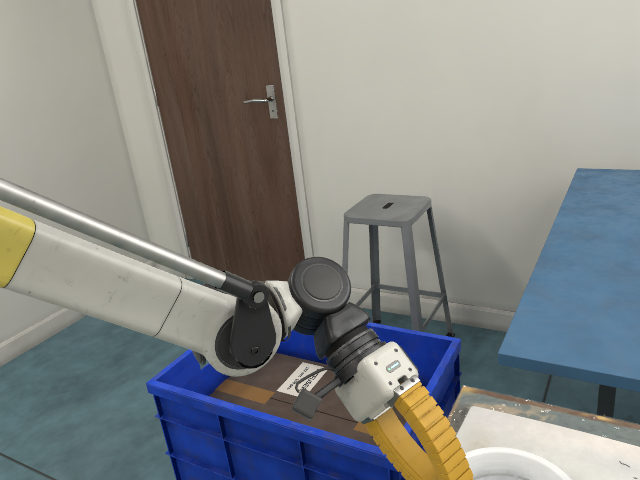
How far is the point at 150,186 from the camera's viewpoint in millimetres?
3156

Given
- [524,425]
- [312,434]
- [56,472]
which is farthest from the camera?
[56,472]

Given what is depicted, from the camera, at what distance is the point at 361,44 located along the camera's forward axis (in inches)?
87.89

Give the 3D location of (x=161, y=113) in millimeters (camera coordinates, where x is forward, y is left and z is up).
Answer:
(2905, 830, 662)

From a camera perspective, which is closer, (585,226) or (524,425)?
(524,425)

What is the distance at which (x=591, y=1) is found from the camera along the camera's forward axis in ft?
5.908

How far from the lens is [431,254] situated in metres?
2.440

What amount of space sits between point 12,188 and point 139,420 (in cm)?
192.5

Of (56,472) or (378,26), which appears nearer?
(56,472)

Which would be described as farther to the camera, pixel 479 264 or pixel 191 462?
pixel 479 264

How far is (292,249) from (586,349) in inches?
77.20

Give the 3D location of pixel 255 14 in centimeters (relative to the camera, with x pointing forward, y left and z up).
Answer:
(241.6, 28.1, 98.2)

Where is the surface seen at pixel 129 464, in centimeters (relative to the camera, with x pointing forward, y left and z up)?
(190.0, 65.3, -76.9)

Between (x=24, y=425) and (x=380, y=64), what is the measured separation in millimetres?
1997

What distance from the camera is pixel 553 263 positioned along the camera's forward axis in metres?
1.274

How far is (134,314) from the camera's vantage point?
50.5cm

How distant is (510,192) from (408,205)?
422 millimetres

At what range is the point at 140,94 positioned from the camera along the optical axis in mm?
2924

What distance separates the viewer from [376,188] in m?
2.449

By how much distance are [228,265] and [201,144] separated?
685 mm

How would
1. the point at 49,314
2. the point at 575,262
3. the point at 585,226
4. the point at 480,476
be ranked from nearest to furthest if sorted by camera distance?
the point at 480,476, the point at 575,262, the point at 585,226, the point at 49,314

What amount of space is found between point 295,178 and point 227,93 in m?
0.523

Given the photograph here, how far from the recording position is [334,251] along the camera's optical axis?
2.694 meters
